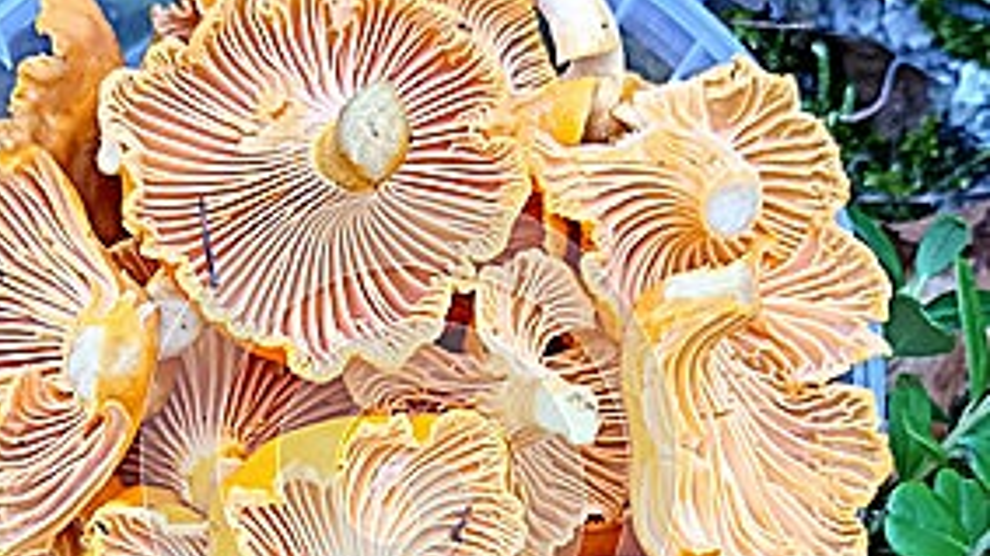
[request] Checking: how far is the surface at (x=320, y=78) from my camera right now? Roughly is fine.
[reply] 473 millimeters
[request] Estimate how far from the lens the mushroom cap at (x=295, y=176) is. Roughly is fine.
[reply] 466 millimeters
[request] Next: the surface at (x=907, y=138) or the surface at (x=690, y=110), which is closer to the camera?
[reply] The surface at (x=690, y=110)
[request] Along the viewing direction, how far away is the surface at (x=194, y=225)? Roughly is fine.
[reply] 470 millimeters
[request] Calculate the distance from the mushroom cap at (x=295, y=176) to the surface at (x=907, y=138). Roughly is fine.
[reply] 166 millimeters
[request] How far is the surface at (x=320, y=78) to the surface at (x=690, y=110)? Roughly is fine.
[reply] 64 millimeters
